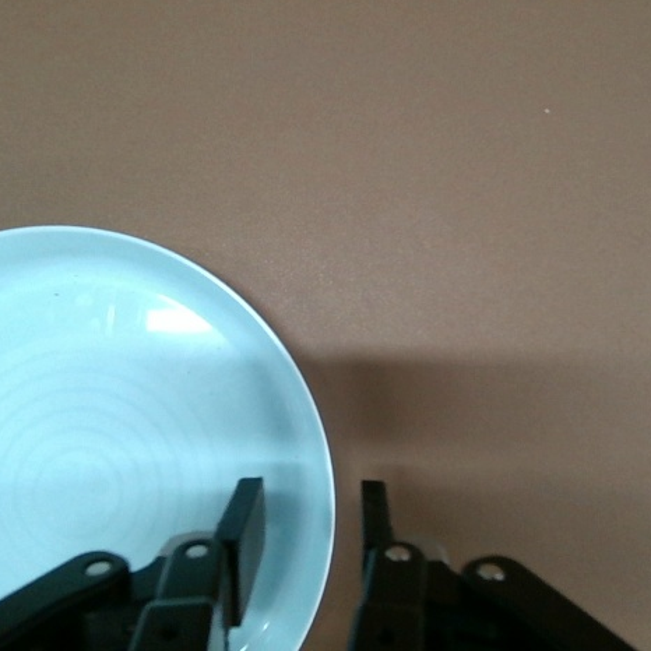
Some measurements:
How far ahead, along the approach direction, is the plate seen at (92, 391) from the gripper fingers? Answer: 34 millimetres
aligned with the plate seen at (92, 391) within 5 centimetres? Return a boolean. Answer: false
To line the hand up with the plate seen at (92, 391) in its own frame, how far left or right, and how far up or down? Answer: left 81 millimetres, up 30 millimetres
